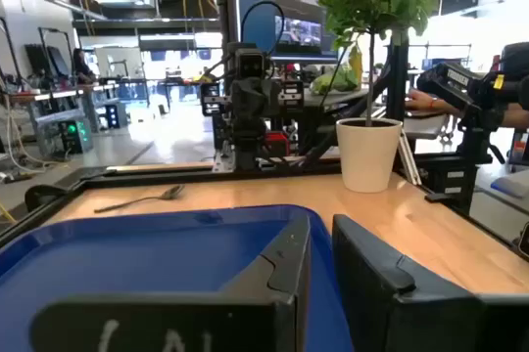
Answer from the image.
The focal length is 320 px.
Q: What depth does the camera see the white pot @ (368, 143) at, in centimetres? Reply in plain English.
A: Seen from the camera, the white pot @ (368, 143) lies at a depth of 60.3 cm.
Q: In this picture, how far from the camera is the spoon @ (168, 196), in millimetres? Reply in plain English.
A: Relative to the camera, the spoon @ (168, 196) sits at a depth of 643 mm.
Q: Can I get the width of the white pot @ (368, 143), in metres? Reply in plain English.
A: For the white pot @ (368, 143), the width is 0.106 m.
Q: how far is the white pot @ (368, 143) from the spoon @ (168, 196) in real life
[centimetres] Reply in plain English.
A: The distance of the spoon @ (168, 196) from the white pot @ (368, 143) is about 41.3 cm.
